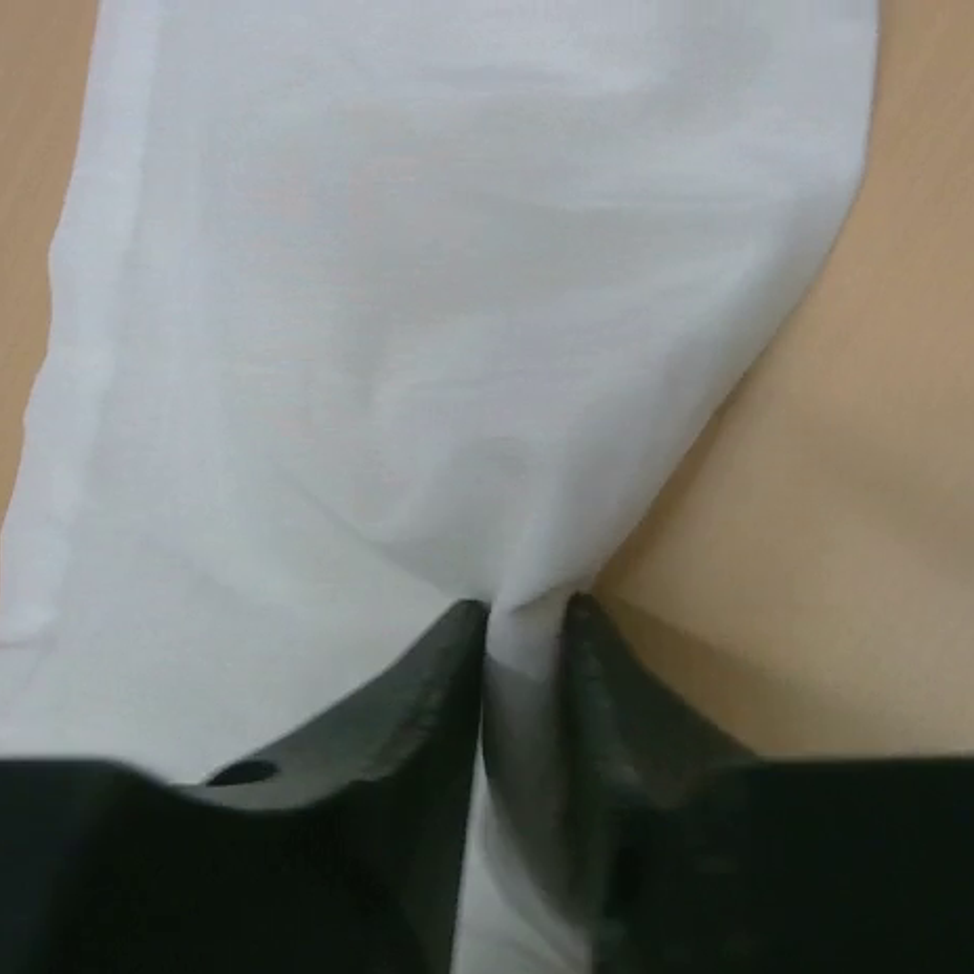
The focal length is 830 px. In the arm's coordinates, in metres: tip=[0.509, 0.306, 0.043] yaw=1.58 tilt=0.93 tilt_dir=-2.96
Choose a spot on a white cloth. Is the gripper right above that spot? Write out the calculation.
White cloth: pixel (416, 273)
Spot straight below the gripper: (525, 617)
Error right in the image ≈ -0.018 m
Error up in the image ≈ 0.063 m
Image right, in the arm's axes = (cos(yaw), sin(yaw)) = (cos(1.58), sin(1.58)) = (-0.009, 1.000)
Image up, in the arm's axes = (-sin(yaw), cos(yaw)) = (-1.000, -0.009)
Move = error right × image right + error up × image up = -0.018 × (-0.009, 1.000) + 0.063 × (-1.000, -0.009) = (-0.063, -0.019) m
Target = tip + move = (0.509, 0.306) + (-0.063, -0.019) = (0.446, 0.287) m
Distance to move = √((-0.063)² + (-0.019)²) = 0.066 m
Lined up (within 0.02 m)? 0.066 ≥ 0.02, so no
